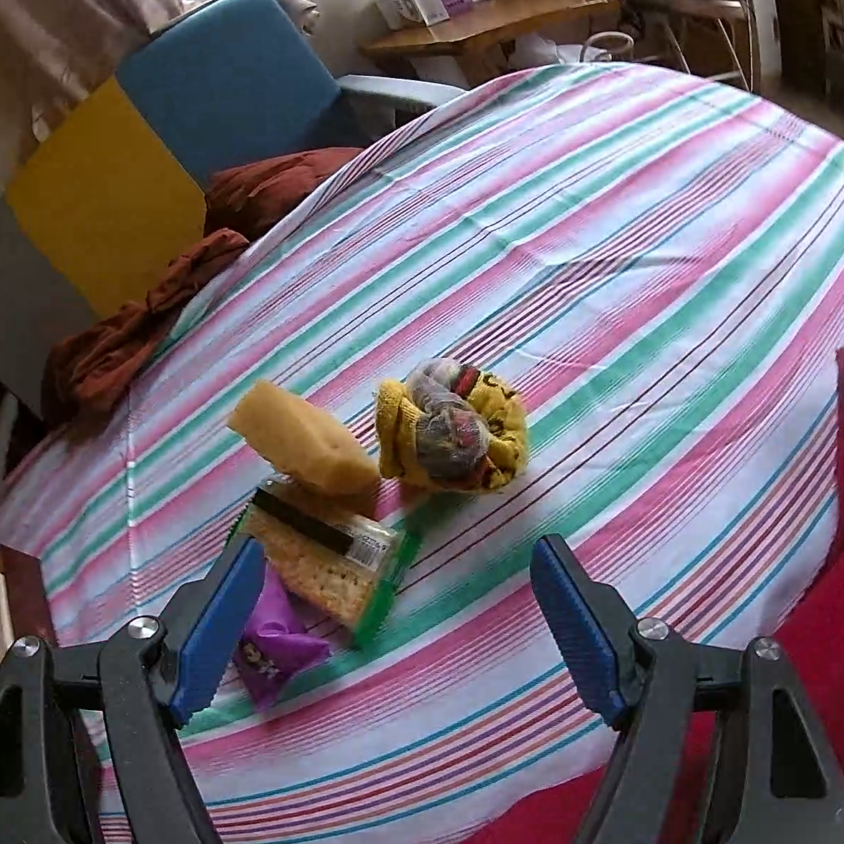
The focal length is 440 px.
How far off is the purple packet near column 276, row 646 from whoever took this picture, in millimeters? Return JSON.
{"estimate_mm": 181}
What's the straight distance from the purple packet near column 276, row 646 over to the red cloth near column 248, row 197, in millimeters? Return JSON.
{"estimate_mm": 600}
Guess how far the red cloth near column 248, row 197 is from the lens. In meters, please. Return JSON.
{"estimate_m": 0.565}
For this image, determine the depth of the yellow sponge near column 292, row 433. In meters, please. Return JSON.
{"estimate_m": 0.204}
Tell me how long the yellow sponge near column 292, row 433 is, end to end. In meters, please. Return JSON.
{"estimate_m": 0.087}
